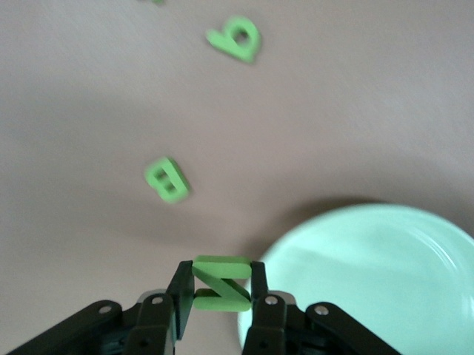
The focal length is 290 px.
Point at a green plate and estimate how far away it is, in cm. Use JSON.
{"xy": [394, 264], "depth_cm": 23.0}
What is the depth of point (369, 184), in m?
0.22
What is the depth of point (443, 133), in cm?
21.0
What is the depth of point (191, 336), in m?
0.26
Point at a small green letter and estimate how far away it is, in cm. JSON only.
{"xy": [244, 51], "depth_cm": 19.7}
